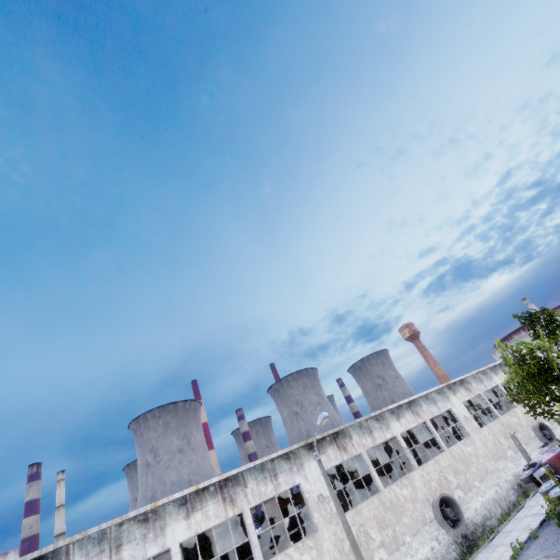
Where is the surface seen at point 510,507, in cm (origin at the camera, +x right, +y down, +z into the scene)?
(1847, 1838, 2456)

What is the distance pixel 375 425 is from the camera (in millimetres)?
24787

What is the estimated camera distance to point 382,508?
67.9ft

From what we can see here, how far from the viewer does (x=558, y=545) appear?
17.2 metres

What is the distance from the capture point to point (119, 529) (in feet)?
49.4

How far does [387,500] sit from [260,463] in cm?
952

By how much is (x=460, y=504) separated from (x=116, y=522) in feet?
78.0

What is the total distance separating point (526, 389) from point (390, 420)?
64.2 feet

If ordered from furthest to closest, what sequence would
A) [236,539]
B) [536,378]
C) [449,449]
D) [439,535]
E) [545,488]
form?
[236,539] > [449,449] > [439,535] > [545,488] > [536,378]

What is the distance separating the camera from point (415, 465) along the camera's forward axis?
23770 mm

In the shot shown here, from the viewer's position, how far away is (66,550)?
13920 millimetres

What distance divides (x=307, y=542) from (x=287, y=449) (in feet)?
15.9

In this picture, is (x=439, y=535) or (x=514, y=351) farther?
(x=439, y=535)

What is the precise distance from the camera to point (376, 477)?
71.9ft

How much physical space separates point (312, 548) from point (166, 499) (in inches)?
353

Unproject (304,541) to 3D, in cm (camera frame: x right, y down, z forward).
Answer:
(143, 1544, 1772)

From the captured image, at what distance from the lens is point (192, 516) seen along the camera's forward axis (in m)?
16.5

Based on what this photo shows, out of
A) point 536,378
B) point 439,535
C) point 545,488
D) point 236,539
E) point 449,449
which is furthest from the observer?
point 236,539

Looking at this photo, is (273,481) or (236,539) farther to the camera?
(236,539)

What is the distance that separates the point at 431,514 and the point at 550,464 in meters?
8.53

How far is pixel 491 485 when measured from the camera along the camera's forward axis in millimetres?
25286

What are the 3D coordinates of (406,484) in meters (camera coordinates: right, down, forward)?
(9.39, 15.24, 22.49)

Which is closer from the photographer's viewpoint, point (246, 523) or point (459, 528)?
point (246, 523)
